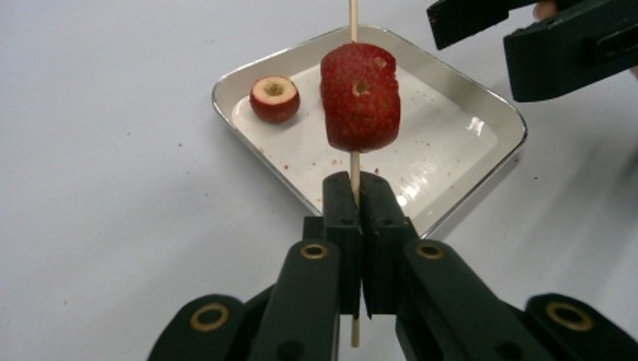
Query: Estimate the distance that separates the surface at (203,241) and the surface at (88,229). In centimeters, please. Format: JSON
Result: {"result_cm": 5.6}
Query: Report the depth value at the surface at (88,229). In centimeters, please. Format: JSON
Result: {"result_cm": 15.4}
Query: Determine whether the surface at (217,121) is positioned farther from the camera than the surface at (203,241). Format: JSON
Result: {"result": true}
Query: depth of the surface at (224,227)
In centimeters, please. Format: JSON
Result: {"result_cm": 16.0}
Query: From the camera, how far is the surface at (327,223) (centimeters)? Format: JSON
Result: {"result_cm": 7.7}
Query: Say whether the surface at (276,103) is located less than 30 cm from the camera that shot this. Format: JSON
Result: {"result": true}
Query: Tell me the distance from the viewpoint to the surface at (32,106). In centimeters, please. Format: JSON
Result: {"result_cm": 19.9}
